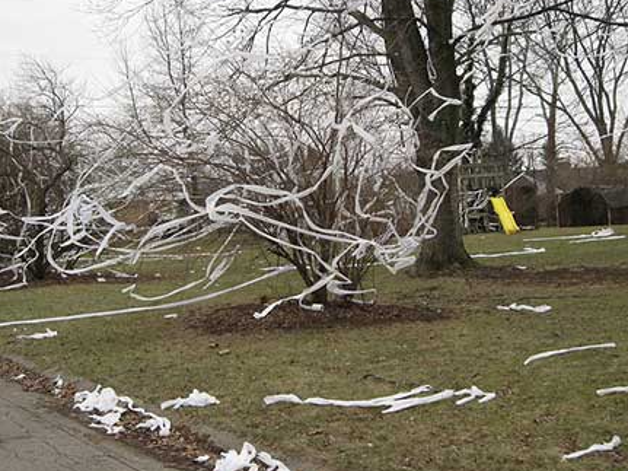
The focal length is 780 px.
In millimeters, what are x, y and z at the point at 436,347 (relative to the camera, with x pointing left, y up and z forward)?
(-1194, -1093, 7709)

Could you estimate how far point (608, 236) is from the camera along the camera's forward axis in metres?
20.8

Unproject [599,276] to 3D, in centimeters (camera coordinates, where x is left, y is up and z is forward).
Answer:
(-462, -66, 1280)

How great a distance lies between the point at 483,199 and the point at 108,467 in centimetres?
2495

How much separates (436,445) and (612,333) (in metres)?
3.60

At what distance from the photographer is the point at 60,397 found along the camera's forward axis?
7.20 metres

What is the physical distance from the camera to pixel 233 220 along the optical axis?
287 inches

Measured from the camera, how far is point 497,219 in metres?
31.9

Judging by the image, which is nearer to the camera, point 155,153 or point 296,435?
point 296,435

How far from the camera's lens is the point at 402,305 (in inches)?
419

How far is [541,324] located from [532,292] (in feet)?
9.29

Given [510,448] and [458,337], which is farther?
[458,337]

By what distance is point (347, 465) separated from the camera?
4720mm

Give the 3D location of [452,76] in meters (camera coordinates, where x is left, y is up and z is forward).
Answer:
(-2.44, 2.80, 13.79)

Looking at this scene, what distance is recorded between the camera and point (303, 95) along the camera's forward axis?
9073 millimetres

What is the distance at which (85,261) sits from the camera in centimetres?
2140

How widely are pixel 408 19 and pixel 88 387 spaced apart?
27.1 feet

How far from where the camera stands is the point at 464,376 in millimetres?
6457

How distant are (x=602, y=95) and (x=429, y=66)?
105 feet

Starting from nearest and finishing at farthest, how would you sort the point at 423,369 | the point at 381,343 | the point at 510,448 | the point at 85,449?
1. the point at 510,448
2. the point at 85,449
3. the point at 423,369
4. the point at 381,343

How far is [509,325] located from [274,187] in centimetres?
301

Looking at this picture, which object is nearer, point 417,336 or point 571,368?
point 571,368

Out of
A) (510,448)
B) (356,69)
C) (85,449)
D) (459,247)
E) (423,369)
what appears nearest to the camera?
(510,448)
